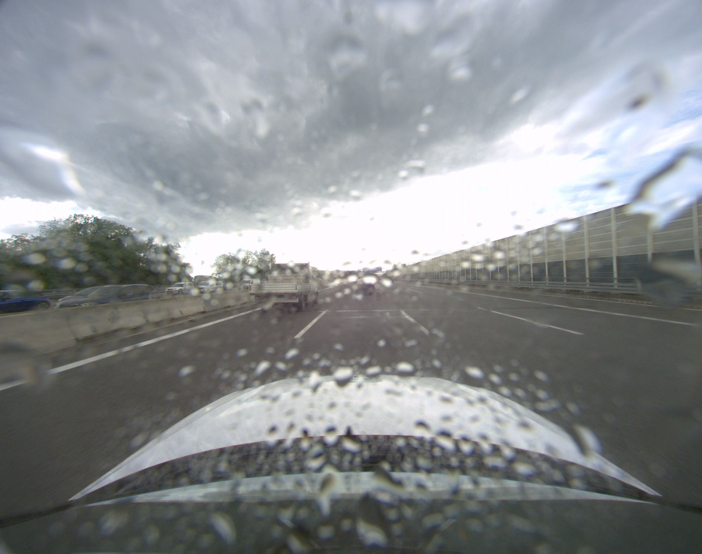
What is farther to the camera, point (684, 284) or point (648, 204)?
point (648, 204)

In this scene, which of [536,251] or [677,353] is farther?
[536,251]

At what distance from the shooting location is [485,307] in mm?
12221

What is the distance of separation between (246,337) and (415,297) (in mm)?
13692

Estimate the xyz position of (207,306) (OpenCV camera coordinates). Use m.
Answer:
(-6.86, 1.43, 12.10)

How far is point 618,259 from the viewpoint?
53.0ft

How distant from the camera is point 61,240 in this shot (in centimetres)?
5424

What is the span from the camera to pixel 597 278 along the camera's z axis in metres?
17.9

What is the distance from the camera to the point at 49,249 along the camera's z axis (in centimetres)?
5450

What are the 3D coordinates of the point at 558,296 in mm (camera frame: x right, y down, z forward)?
(12998, 1324, 16883)

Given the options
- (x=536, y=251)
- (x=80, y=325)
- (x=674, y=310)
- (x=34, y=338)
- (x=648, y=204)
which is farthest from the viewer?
(x=536, y=251)

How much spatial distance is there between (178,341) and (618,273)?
22995 mm

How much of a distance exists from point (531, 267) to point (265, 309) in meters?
24.9

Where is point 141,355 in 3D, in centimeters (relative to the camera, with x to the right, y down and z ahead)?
(-450, 165, 552)

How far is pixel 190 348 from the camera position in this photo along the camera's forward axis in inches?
234

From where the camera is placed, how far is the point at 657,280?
14.2 metres

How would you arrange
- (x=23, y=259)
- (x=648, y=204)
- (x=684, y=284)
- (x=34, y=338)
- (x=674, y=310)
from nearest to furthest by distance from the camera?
(x=34, y=338), (x=674, y=310), (x=684, y=284), (x=648, y=204), (x=23, y=259)

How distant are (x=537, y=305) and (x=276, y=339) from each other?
12143 millimetres

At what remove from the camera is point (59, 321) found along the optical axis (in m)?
6.24

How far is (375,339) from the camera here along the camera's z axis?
6446 mm

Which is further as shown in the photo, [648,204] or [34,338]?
[648,204]

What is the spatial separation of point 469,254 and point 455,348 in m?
36.9

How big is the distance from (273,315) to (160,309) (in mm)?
3965
